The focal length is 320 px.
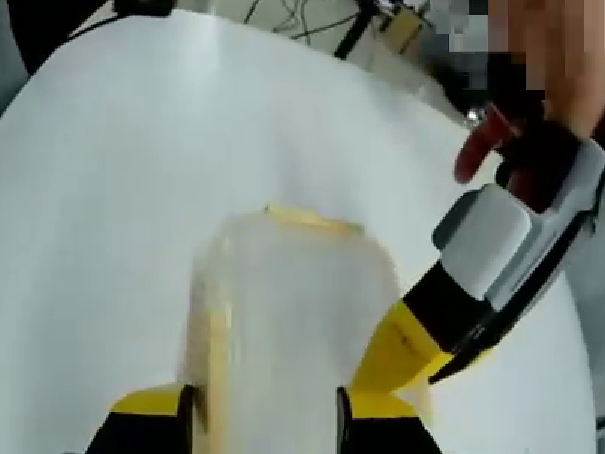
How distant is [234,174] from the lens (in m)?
0.26

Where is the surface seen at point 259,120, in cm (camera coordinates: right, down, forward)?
(-4.3, -11.3, 32.3)

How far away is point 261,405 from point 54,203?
0.20 meters

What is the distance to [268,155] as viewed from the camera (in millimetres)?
297

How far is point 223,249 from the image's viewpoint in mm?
219

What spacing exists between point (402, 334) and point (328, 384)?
0.12 meters

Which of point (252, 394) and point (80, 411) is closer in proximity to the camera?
point (80, 411)

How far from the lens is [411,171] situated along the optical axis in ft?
1.39

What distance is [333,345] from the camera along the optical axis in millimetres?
218

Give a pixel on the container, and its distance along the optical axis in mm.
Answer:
(292,336), 208 mm

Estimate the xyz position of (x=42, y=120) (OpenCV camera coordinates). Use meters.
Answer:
(-0.223, -0.101, 0.200)

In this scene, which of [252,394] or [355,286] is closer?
[252,394]

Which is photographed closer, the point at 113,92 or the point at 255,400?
the point at 255,400

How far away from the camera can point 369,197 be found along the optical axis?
0.34 metres

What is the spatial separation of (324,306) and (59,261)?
7.45 inches

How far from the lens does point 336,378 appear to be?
0.673 ft

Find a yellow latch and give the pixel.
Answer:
[315, 222]

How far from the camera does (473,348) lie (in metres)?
0.13

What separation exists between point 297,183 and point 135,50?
0.872 ft
